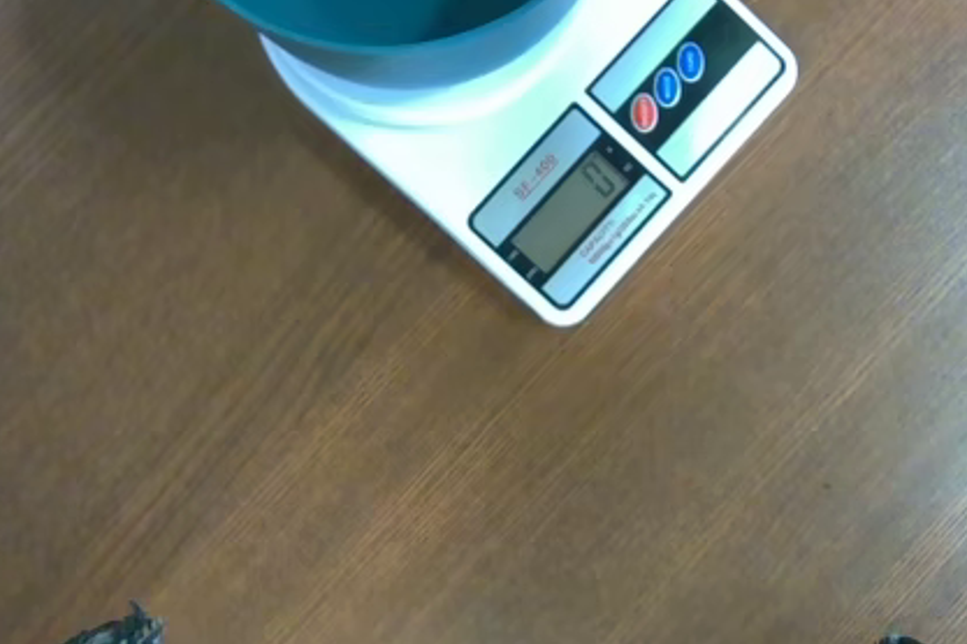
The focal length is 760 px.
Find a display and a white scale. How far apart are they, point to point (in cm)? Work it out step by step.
Display: pixel (597, 184), depth ≈ 31.0 cm
White scale: pixel (555, 156), depth ≈ 30.9 cm
Gap in the image plane ≈ 2.0 cm
Depth gap = 31.0 - 30.9 = 0.1 cm
Straight-line distance = √(gap in the image plane² + depth gap²) = √(2.0² + 0.1²) = 2.0 cm
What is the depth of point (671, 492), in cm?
32.0
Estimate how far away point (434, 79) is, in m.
0.272
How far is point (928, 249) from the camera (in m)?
0.322
